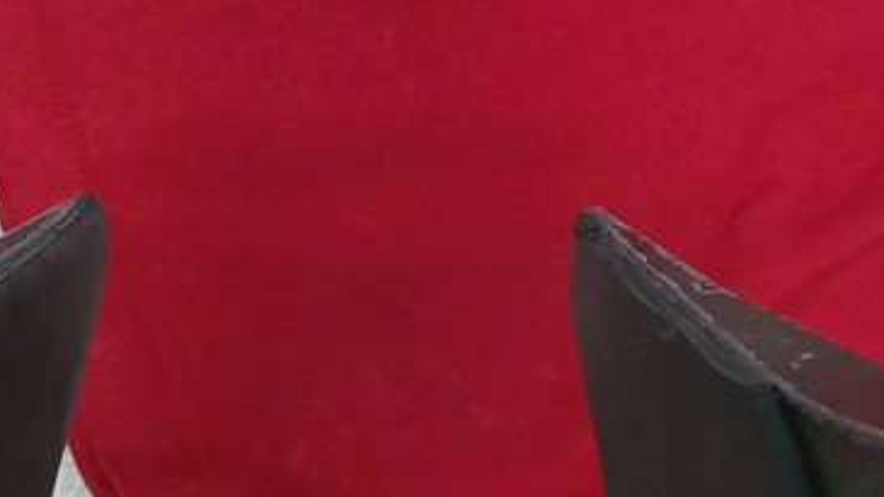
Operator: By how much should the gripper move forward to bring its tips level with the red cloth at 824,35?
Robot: approx. 14.9 cm
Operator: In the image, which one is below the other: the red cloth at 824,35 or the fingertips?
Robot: the fingertips
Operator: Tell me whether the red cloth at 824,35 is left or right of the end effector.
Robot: right
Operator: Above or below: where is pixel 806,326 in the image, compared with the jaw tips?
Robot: below
